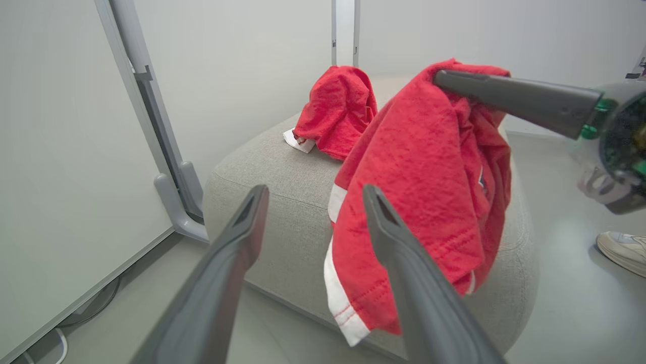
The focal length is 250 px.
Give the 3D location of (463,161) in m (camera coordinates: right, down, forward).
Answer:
(0.083, -0.008, 0.145)

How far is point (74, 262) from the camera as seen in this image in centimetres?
50.0

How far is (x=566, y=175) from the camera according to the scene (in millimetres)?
1021

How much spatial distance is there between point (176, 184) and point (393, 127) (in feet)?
2.390

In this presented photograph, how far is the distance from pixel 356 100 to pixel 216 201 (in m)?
0.303

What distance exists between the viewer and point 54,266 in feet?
1.539

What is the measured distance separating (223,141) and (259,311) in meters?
0.527

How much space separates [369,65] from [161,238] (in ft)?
3.944

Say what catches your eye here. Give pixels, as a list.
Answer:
- shoe [623,250]

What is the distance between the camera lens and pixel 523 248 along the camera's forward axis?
286 mm

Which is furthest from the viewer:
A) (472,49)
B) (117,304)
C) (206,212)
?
(472,49)

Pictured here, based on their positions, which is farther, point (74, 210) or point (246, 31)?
point (246, 31)

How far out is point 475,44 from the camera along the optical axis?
1027 mm

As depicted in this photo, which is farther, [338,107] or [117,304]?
[117,304]

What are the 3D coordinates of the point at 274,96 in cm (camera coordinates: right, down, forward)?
(-20.1, -31.9, 100.7)

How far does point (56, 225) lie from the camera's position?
461 millimetres

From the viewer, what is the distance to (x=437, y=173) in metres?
0.141

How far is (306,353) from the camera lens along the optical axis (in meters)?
0.496
